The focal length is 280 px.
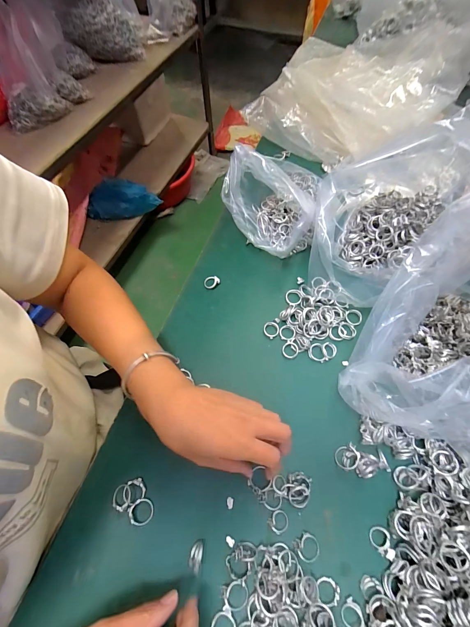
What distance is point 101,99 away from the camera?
860 mm

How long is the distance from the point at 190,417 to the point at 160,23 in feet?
4.467

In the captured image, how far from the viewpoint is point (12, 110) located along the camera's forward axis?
76.0 centimetres

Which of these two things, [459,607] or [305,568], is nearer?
[459,607]

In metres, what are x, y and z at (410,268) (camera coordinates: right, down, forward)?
(0.175, -0.045, 0.280)

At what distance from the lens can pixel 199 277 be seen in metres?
0.395

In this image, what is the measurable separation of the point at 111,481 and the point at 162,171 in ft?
4.906

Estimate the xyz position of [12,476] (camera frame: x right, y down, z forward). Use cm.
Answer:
(-13.9, 10.2, 17.5)

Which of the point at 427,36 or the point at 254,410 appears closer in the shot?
the point at 254,410

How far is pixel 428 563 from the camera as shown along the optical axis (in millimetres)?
241

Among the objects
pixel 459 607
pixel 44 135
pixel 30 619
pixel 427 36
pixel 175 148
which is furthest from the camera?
pixel 175 148

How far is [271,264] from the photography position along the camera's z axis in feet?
1.384

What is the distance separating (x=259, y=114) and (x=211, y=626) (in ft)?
2.237

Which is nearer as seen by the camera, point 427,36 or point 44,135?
point 427,36

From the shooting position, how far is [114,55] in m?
0.922

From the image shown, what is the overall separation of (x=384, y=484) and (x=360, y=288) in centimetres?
22.8

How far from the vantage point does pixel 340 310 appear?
373mm

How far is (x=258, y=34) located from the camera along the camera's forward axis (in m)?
1.703

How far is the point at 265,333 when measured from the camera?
36.2 centimetres

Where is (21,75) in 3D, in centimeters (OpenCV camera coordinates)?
(-54.4, -60.8, 71.7)

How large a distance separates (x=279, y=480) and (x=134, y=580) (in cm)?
15.5

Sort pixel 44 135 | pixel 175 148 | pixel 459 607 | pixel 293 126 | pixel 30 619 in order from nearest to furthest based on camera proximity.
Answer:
pixel 459 607
pixel 30 619
pixel 293 126
pixel 44 135
pixel 175 148

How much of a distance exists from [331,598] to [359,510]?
0.074 meters
